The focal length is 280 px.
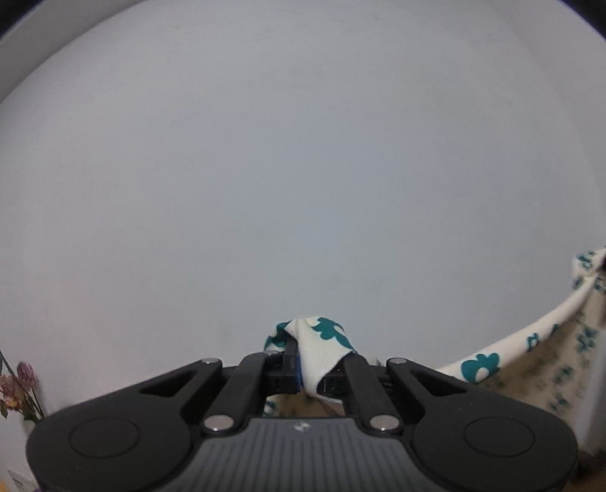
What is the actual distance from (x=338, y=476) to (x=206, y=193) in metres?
0.47

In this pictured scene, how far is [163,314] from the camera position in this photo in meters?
0.44

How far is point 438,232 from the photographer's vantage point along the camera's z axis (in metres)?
0.47

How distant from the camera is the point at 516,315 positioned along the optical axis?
18.33 inches

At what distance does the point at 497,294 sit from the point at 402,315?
22.2 cm

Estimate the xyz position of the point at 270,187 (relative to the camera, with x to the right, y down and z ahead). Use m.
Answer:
(-0.055, -0.136, 0.454)

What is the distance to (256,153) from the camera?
0.45 meters

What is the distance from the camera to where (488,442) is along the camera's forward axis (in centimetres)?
4.2

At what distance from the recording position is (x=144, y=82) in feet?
1.40

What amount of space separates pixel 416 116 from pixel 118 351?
745 mm

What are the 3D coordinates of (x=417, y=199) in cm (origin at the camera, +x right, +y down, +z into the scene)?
(21.0, -12.5, 46.6)

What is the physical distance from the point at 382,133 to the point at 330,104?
11.1 cm

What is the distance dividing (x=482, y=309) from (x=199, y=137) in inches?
24.98

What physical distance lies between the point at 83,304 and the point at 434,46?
982mm

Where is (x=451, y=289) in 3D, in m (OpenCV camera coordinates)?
(0.280, 0.041, 0.470)

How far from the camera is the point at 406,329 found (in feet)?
1.54

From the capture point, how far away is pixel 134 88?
426 millimetres

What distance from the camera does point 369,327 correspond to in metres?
0.47
